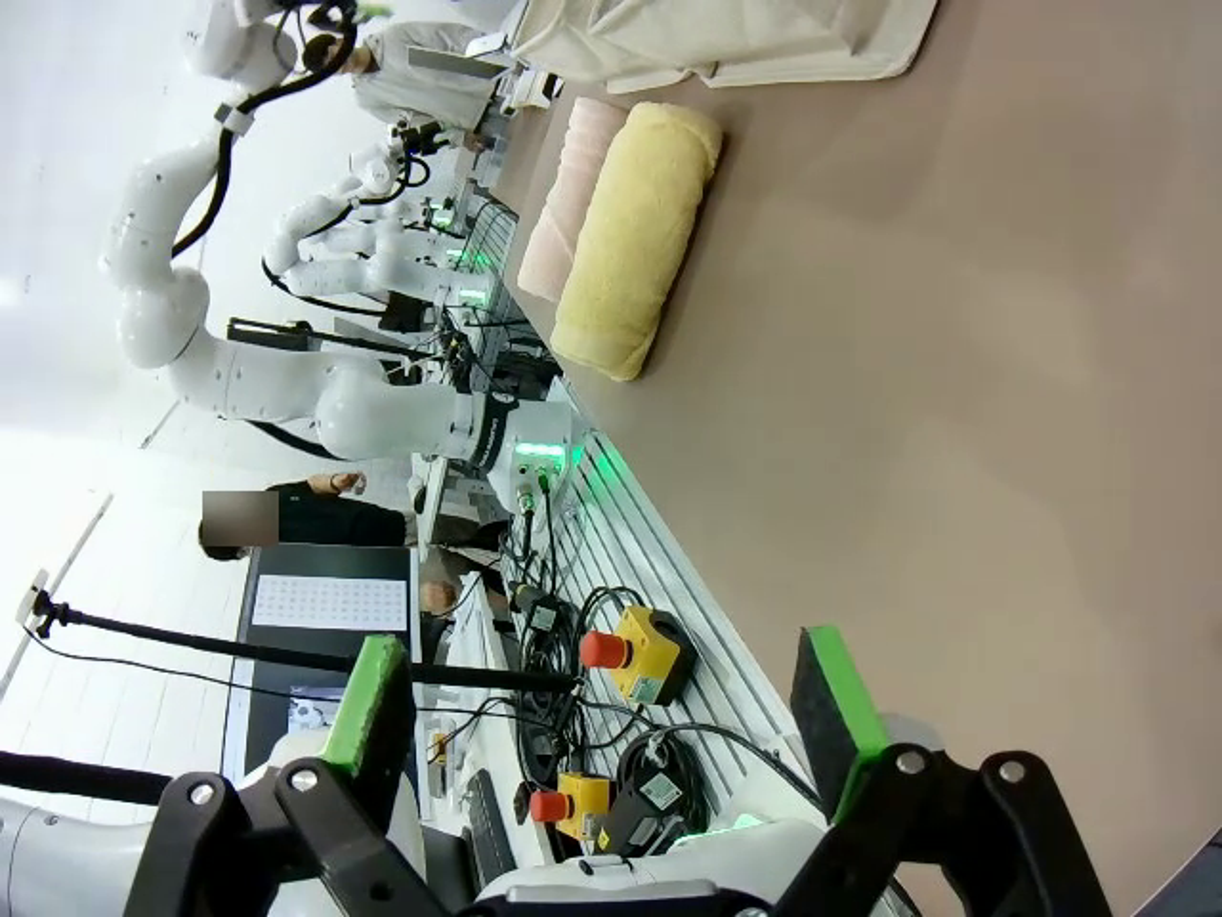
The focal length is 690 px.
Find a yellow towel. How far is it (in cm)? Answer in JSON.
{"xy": [640, 237], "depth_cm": 48.8}
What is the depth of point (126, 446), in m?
4.233
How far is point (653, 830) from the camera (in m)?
0.607
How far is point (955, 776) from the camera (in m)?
0.092
